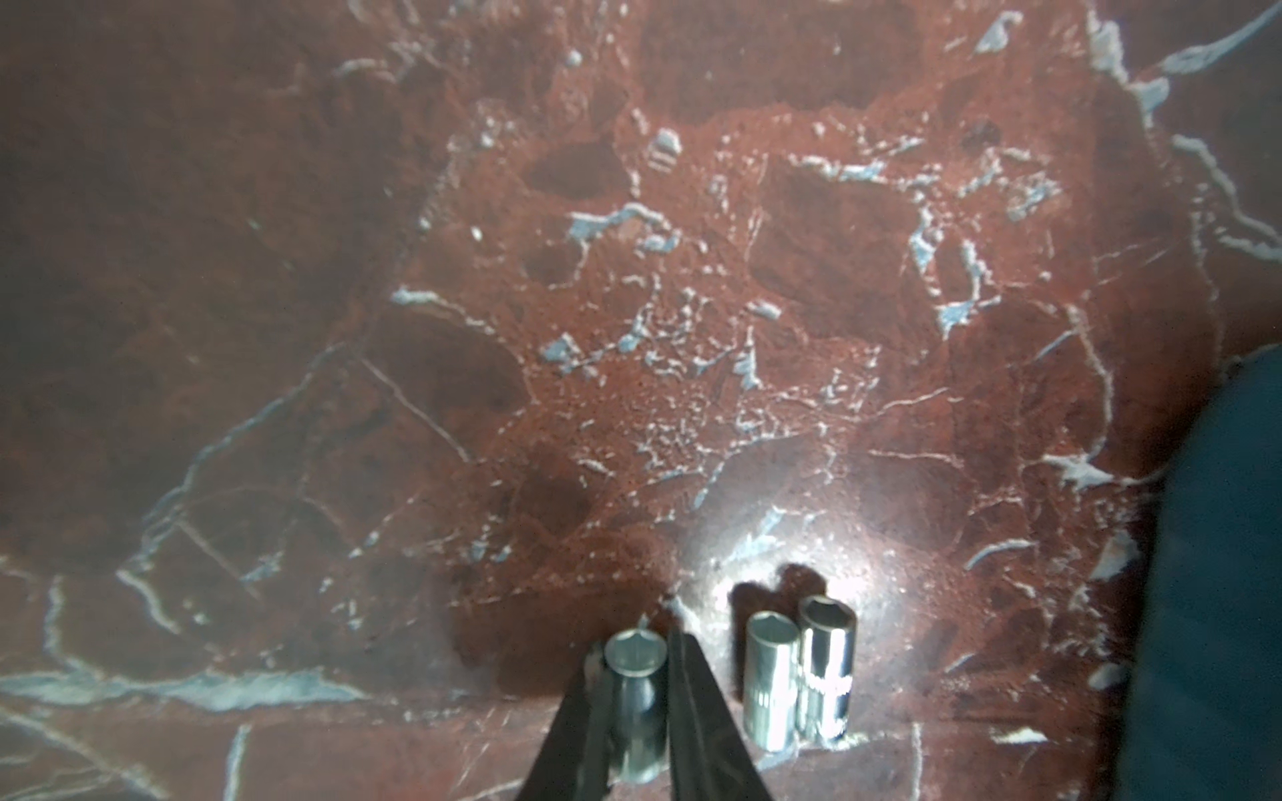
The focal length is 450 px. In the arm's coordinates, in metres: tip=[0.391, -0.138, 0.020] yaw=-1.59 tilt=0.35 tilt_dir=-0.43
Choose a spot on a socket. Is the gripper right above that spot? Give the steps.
Socket: at (634, 707)
Where the gripper would land: (640, 653)
Error right in the picture: about -0.003 m
Error up in the picture: about -0.005 m
Picture right, in the arm's axes = (cos(yaw), sin(yaw)) = (cos(-1.59), sin(-1.59)) = (-0.019, -1.000)
Picture up, in the arm's axes = (-sin(yaw), cos(yaw)) = (1.000, -0.019)
Move = error right * picture right + error up * picture up = -0.003 * (-0.019, -1.000) + (-0.005) * (1.000, -0.019) = (-0.005, 0.003) m
Target = tip + move = (0.391, -0.138) + (-0.005, 0.003) = (0.386, -0.135) m
Distance to move = sqrt((-0.005)^2 + 0.003^2) = 0.006 m
Lined up (within 0.02 m)? 0.006 < 0.02, so yes
